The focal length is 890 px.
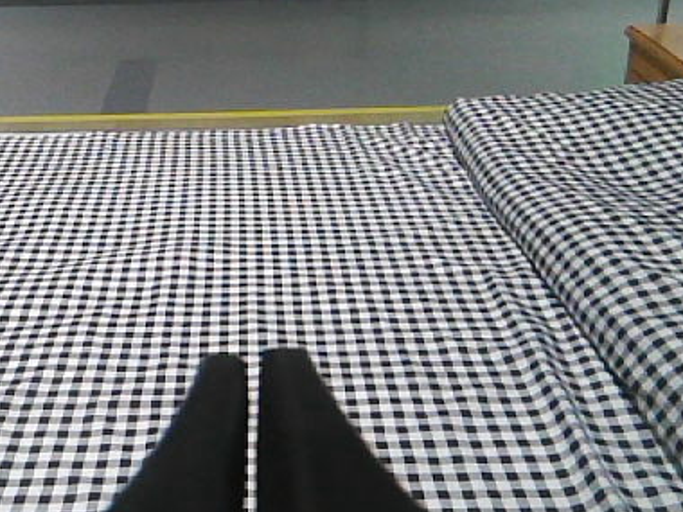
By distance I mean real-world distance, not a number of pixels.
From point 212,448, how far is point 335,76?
128.33 inches

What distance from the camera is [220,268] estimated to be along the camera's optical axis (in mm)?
1057

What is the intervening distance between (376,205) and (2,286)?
0.497 m

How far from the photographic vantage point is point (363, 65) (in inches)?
133.50

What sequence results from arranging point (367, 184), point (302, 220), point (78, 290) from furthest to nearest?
point (367, 184)
point (302, 220)
point (78, 290)

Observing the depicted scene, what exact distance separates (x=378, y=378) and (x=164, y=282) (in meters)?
0.291

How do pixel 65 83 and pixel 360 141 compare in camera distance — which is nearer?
pixel 360 141

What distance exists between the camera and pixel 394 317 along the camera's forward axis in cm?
97.4

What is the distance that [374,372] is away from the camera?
0.887 metres

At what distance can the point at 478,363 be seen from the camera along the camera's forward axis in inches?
35.49

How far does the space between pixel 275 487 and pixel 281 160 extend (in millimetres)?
1256

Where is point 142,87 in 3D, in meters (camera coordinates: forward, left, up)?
(3.166, 0.721, 0.613)

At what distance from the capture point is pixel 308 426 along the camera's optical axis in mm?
97

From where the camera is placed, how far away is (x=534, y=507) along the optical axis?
737mm

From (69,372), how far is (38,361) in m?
0.039

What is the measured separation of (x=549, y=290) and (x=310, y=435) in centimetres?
95.8

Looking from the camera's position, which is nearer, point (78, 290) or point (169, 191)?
point (78, 290)

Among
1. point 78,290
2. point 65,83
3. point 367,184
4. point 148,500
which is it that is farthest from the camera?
point 65,83

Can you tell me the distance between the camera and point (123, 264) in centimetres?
106.0

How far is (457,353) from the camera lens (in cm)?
91.7

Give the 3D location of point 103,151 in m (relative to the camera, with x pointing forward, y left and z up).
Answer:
(1.378, 0.376, 0.164)

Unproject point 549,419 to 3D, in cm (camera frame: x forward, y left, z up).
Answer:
(82.8, -18.1, -14.3)
